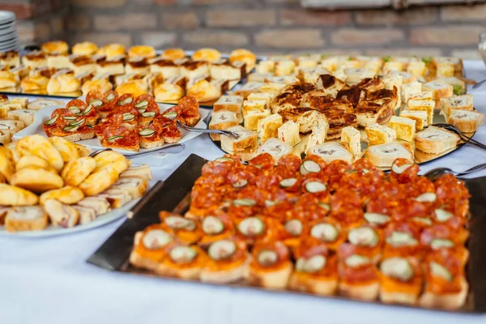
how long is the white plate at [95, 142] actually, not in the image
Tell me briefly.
It's 0.30 meters long.
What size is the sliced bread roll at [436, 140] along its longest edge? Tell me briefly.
Roughly 0.07 meters at its longest.
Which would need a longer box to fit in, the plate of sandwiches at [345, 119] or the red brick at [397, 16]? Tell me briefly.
The plate of sandwiches.
